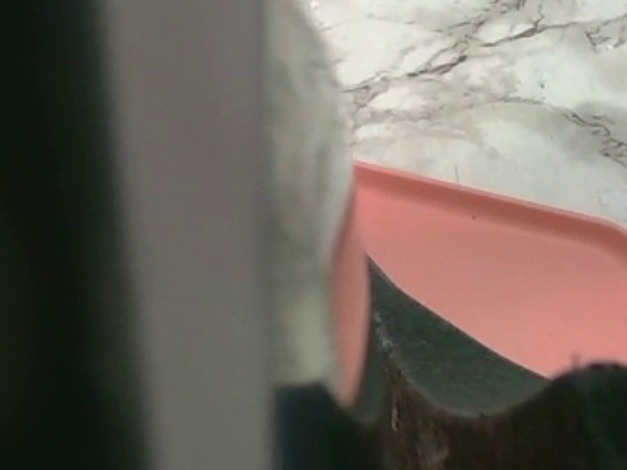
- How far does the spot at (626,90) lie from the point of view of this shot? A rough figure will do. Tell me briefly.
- It's about 34 cm away.
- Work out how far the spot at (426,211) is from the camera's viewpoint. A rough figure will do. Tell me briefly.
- It's about 32 cm away.
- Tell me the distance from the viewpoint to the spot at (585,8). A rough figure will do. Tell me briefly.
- Around 36 cm.
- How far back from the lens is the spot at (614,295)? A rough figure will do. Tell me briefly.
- It's 31 cm away.
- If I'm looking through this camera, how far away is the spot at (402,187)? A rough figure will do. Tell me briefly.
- Its depth is about 32 cm.
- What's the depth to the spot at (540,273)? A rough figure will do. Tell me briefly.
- About 31 cm from the camera.
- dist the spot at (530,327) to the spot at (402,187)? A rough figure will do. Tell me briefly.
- Estimated: 8 cm.
